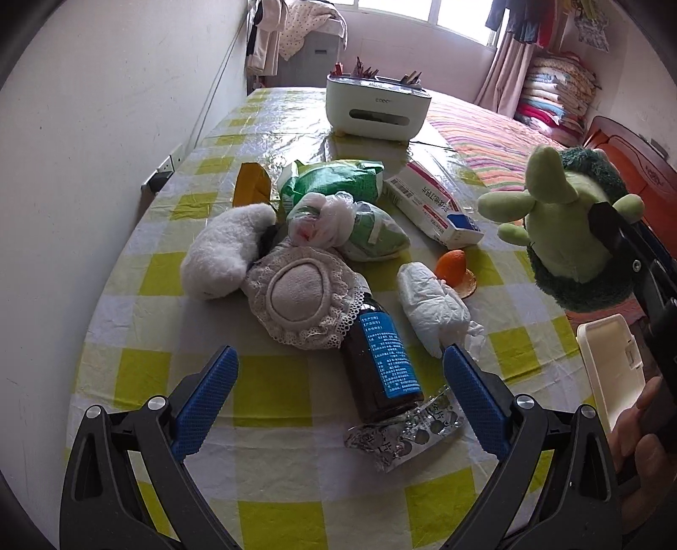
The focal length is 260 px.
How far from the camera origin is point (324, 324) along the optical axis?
17.4cm

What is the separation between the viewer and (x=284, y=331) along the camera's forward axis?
0.184 meters

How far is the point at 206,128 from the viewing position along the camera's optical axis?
0.821 metres

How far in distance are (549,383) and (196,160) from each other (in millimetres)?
584

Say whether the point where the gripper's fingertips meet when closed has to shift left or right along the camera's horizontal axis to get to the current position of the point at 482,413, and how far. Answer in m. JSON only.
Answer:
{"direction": "right", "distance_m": 0.050}

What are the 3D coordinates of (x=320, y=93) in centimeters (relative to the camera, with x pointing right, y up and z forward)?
(-6.6, 61.4, 71.1)

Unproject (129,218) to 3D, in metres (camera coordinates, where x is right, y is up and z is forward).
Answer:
(-0.505, 0.144, 0.464)

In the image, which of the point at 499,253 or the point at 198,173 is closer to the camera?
the point at 499,253

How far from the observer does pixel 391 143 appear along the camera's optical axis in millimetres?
472

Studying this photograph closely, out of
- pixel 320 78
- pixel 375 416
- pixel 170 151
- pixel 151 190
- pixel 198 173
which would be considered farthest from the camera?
pixel 320 78

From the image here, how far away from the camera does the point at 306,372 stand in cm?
18.4

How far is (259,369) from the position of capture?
0.180 metres

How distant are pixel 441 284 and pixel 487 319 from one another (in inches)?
2.76

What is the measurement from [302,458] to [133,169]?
0.678 meters

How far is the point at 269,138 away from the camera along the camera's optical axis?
436mm

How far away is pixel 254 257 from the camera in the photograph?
203 mm

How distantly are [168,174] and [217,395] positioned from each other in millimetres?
677

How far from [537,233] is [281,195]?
0.753ft

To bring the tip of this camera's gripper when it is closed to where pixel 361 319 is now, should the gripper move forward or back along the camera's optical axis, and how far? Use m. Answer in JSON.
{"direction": "forward", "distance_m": 0.040}

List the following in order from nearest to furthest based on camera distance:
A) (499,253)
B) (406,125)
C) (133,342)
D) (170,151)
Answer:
(133,342) < (499,253) < (406,125) < (170,151)

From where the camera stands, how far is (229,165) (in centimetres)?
36.0

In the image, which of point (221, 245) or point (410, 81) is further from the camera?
point (410, 81)

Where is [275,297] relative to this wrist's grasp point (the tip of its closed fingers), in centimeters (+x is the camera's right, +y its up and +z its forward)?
(-4.6, 2.1, 5.1)

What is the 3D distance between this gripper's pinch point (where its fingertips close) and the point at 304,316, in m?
0.052

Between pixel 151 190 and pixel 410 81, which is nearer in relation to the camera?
pixel 410 81

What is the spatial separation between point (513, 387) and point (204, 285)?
27.2 centimetres

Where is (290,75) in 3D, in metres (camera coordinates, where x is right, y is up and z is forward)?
(-0.372, 1.521, 1.505)
